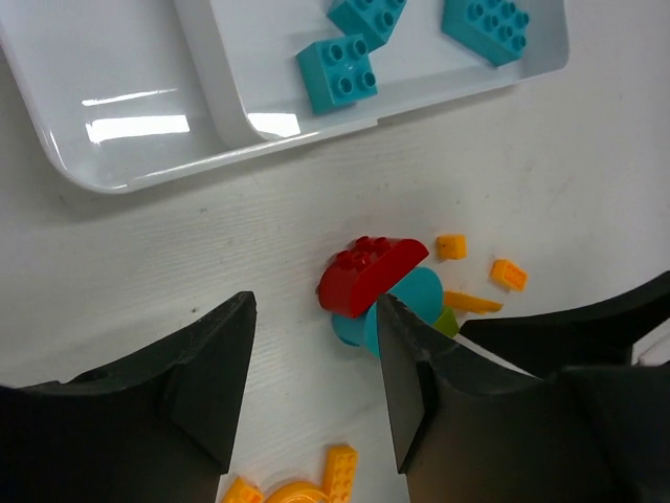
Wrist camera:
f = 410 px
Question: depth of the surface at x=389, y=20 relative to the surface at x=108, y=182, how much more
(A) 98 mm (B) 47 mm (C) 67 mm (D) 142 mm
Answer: B

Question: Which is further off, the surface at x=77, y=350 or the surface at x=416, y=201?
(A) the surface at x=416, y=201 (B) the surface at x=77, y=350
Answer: A

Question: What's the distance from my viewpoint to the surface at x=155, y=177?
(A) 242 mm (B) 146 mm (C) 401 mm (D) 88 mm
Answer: B

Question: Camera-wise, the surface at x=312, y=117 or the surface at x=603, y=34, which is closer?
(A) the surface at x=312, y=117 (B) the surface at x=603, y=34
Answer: A

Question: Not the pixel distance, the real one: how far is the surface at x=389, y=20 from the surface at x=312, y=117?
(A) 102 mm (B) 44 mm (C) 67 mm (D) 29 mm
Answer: C

